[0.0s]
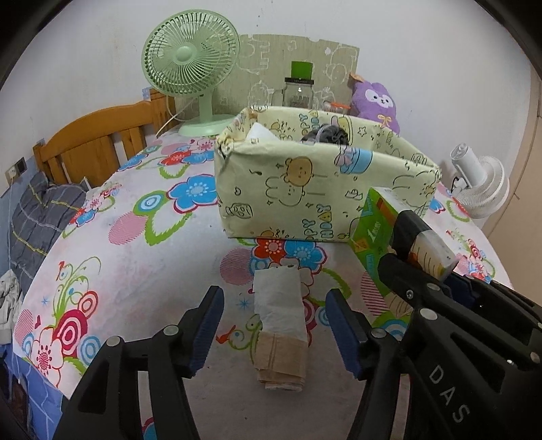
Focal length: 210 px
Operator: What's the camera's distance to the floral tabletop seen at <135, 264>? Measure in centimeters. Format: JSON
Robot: {"value_cm": 17.1}
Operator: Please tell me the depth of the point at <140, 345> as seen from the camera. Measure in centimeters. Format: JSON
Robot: {"value_cm": 6.4}
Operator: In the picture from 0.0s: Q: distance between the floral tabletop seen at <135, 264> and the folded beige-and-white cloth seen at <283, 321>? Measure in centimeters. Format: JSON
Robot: {"value_cm": 15.1}
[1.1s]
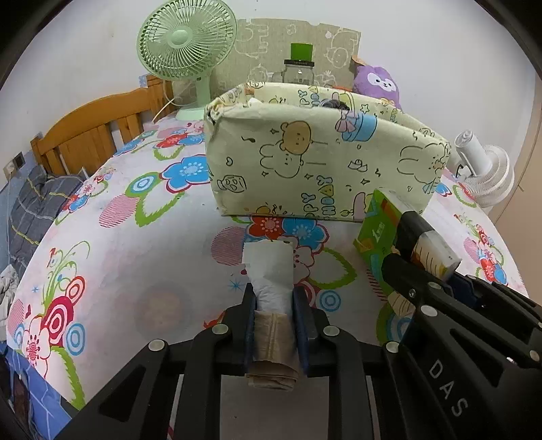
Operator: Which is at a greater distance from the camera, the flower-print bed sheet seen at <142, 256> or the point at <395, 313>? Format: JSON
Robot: {"value": "flower-print bed sheet seen at <142, 256>"}
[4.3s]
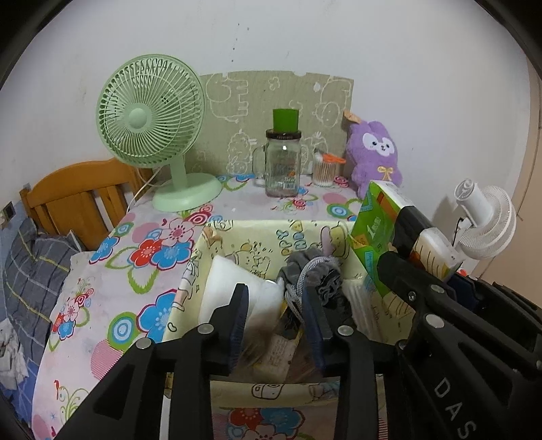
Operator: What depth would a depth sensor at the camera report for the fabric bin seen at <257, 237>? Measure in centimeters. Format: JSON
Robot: {"value_cm": 20.2}
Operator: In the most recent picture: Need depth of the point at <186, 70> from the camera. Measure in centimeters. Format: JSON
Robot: {"value_cm": 22.5}
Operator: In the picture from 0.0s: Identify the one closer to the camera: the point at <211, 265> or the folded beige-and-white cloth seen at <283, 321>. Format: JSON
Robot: {"value": "folded beige-and-white cloth seen at <283, 321>"}
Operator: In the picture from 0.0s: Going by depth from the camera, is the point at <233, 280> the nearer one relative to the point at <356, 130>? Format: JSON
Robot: {"value": true}
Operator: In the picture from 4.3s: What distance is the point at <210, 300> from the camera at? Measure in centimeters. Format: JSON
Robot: {"value_cm": 15.4}
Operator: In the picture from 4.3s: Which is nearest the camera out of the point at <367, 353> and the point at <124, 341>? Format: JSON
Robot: {"value": "point at <367, 353>"}
